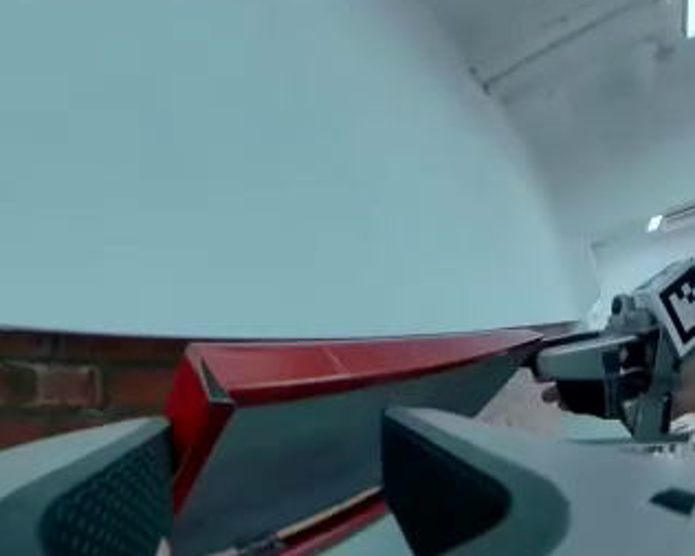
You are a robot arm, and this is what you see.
Operator: Ranking the point at [465, 73] and the point at [133, 236] by distance from the camera, which comes out farther?
[1] the point at [465, 73] [2] the point at [133, 236]
Robot: [1]
Operator: Ranking the point at [126, 401] and the point at [429, 73] by distance from the camera, which comes out farther?
[1] the point at [126, 401] [2] the point at [429, 73]
Robot: [2]
Operator: Ranking the point at [12, 407] and the point at [399, 275] by distance from the camera, which comes out farther?
[1] the point at [12, 407] [2] the point at [399, 275]
Robot: [2]
Operator: If I'm looking through this camera, how far away is the point at [199, 297]?
[1] 23.2 inches [2] 7.8 inches [3] 16.2 inches [4] 11.3 inches
Robot: [4]
Operator: From the point at [199, 297], how far is the point at [399, 275]?
[1] 9.1 inches [2] 13.8 inches
Robot: [2]
